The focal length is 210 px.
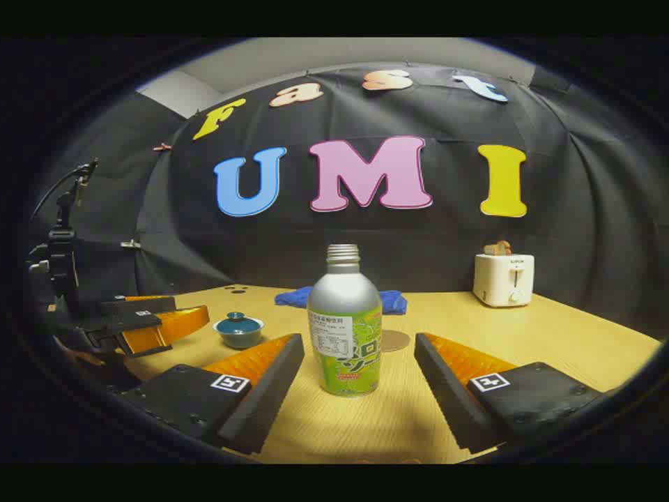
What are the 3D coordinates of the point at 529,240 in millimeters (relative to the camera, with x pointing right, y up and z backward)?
(660, 65, -471)

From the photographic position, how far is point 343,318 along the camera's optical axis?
0.505ft

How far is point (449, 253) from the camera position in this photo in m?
0.573

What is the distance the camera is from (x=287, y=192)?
2.058 ft

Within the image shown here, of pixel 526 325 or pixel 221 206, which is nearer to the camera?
pixel 526 325

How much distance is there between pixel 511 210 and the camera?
48.1 cm

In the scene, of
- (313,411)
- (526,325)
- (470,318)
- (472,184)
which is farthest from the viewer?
(472,184)

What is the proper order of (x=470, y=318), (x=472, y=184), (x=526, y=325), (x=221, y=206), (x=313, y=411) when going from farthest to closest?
(x=221, y=206)
(x=472, y=184)
(x=470, y=318)
(x=526, y=325)
(x=313, y=411)

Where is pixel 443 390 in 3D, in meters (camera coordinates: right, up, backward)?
(0.051, -0.076, -0.068)

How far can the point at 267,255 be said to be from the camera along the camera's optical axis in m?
0.701

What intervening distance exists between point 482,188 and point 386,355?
60.2cm

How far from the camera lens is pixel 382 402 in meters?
0.154

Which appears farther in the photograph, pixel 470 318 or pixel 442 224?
pixel 442 224

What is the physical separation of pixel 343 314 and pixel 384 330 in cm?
24.6

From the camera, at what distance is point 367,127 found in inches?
21.20

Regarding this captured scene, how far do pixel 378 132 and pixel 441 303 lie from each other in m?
0.601

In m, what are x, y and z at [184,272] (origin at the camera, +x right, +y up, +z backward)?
(-0.630, -0.079, -0.685)

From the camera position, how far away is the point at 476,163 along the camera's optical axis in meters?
0.486

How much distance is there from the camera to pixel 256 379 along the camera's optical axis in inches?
3.04

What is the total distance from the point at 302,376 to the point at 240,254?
0.621 m

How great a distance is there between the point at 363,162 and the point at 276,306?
51.9cm

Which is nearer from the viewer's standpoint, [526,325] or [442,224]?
[526,325]

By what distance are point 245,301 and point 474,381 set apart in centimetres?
61.8
